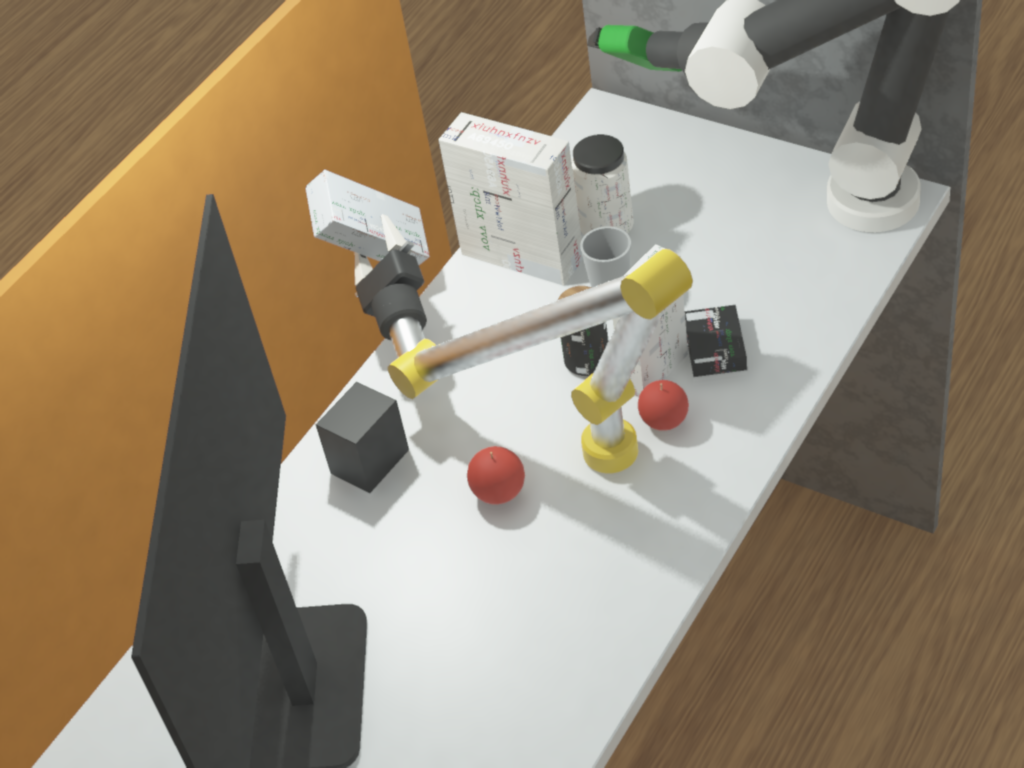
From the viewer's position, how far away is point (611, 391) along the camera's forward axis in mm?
2097

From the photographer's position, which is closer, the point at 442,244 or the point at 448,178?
the point at 448,178

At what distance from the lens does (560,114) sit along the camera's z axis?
3954 mm

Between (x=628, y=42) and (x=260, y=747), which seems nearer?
(x=260, y=747)

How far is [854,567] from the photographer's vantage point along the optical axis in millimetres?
3053

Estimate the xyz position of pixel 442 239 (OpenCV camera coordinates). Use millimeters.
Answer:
(-123, -257, 3189)

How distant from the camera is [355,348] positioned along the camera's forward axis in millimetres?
3047

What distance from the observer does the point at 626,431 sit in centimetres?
220.8

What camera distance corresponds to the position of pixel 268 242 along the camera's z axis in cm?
272.4

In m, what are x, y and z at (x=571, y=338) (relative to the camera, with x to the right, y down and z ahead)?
(0.075, -0.058, 2.270)

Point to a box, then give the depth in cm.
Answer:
[715,341], 230.0 cm

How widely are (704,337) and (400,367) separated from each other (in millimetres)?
398

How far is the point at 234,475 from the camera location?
1.86 m

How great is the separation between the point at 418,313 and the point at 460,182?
0.22m

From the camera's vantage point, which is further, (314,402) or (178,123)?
(314,402)

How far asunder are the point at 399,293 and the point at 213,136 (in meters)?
0.44

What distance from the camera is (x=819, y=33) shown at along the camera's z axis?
7.200ft

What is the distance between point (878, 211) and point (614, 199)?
1.163ft
